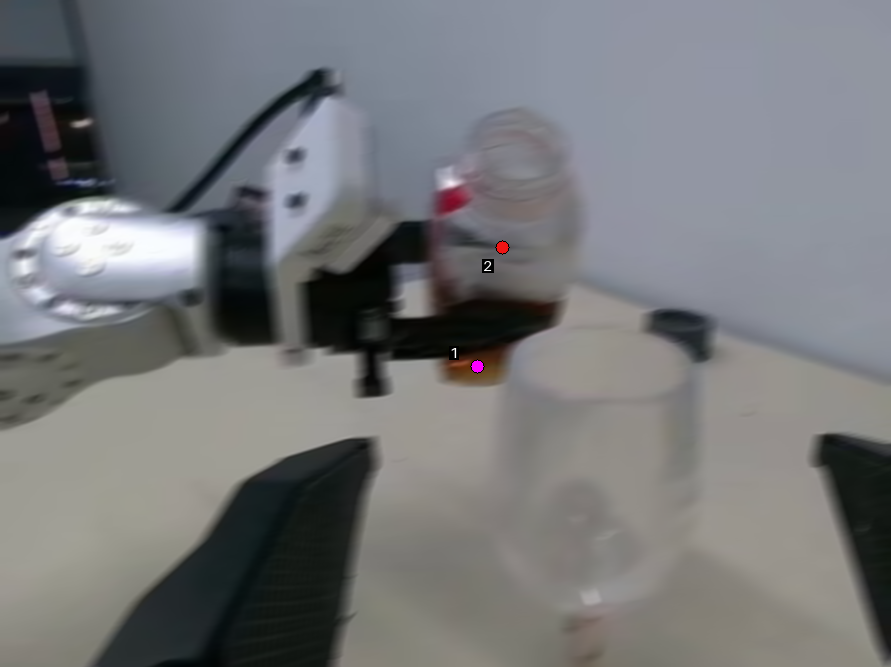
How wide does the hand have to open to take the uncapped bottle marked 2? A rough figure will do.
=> 6 centimetres.
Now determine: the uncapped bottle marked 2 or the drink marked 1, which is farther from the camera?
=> The drink.
